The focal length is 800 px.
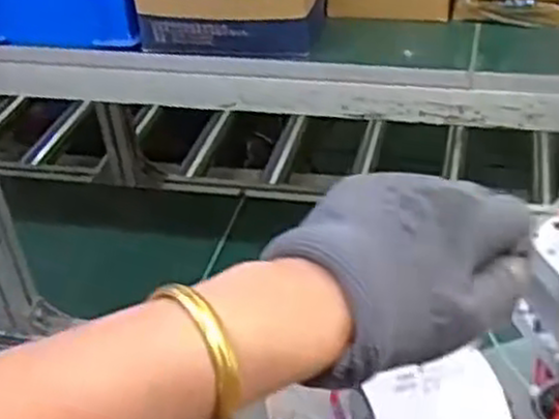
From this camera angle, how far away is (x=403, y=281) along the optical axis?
1.006ft

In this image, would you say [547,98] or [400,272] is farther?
[547,98]

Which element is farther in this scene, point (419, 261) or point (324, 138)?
point (324, 138)

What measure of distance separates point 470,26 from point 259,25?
0.712 ft

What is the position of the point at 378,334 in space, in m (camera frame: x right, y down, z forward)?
(0.037, 0.047, 0.301)

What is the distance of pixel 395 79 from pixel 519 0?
0.151 metres

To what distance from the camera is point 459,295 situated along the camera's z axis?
31.9 cm

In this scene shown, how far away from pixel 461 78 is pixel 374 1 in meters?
0.152

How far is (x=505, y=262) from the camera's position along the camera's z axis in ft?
1.176

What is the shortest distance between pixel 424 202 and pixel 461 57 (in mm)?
458

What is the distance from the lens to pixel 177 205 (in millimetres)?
1623

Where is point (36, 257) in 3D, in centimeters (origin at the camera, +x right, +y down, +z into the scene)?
(-45.6, 8.9, 153.5)

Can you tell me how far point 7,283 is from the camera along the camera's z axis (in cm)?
104.9

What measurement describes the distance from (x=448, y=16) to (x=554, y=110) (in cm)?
16.4

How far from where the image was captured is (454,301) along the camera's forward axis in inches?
12.49

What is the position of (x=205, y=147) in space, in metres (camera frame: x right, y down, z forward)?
(-0.132, -0.111, 1.428)

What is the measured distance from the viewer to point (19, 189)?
1.435 meters

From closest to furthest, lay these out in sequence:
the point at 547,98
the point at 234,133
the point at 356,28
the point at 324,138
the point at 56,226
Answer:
the point at 547,98, the point at 356,28, the point at 56,226, the point at 234,133, the point at 324,138

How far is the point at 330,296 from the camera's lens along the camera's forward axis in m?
0.304

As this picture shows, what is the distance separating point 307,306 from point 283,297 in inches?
0.39

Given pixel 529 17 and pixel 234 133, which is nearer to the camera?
pixel 529 17

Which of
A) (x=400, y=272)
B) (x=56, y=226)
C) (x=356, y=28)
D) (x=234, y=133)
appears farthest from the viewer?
(x=234, y=133)

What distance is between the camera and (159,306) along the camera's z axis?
0.299 meters
